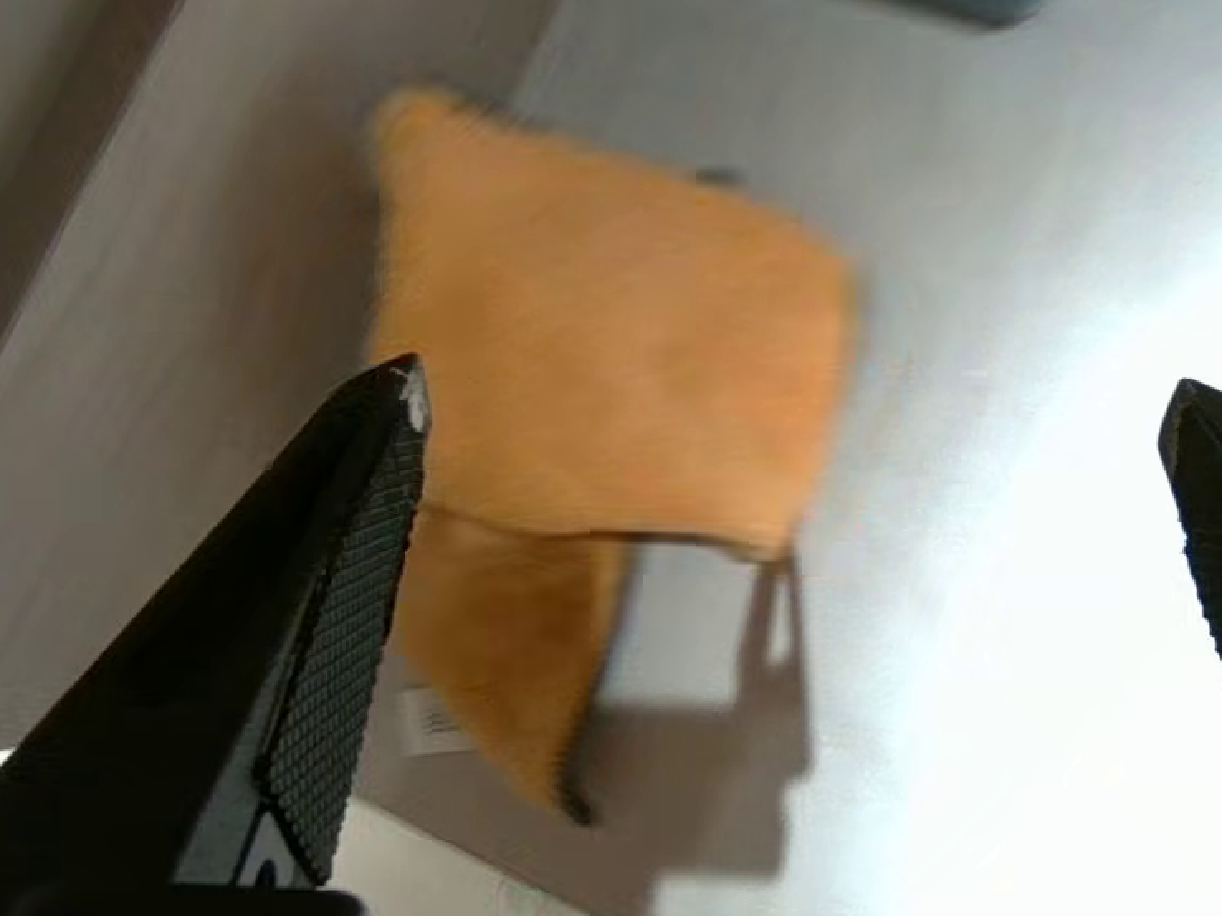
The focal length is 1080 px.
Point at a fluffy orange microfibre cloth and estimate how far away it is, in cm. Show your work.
Location: (619, 303)
Edge pixels: (454, 715), (643, 163)
Size in pixels = √((643 - 454)² + (715 - 163)²) = 583 px
Actual size ≈ 17.3 cm
Depth = focal length · actual size / size in pixels = 1080 · 17.3 / 583 = 32.0 cm
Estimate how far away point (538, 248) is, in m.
0.282
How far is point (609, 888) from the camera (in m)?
0.332
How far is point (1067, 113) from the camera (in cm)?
35.4
